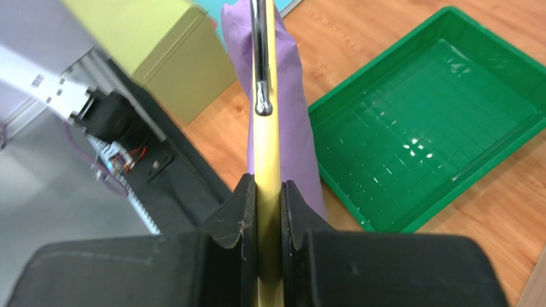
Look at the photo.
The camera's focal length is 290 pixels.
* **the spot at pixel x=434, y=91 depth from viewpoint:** 510 millimetres.
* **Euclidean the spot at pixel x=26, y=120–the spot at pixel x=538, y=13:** 1108 millimetres.
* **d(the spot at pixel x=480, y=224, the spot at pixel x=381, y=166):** 166 millimetres.
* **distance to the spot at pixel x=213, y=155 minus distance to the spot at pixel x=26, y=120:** -123 millimetres.
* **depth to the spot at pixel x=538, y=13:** 525 millimetres.
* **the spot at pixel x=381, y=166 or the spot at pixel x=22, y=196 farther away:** The spot at pixel x=22, y=196.
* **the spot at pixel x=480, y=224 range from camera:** 432 millimetres.
